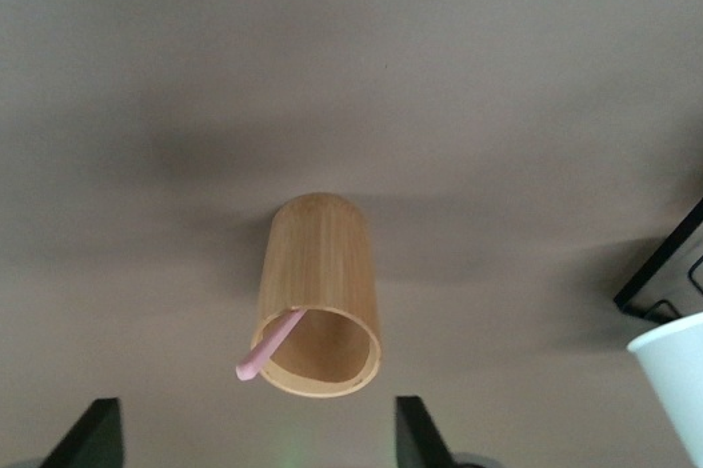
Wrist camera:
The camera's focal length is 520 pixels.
Exercise: find the lateral displacement from the fingertips to the pale pink chopstick near column 256, row 358. Measure in inches.
Left 0.3 in.
How far to the side of the end effector does the white cup near column 678, row 354 lie?
A. left 10.1 in B. right 10.1 in
B
how much further does the gripper need to advance to be level with the white cup near column 678, row 354
A. 11.7 in B. 1.7 in C. 6.1 in D. 3.2 in
C
Along the direction of approach, how far does the pale pink chopstick near column 256, row 358 lie ahead of the tips?
A. 4.0 in B. 2.2 in
A
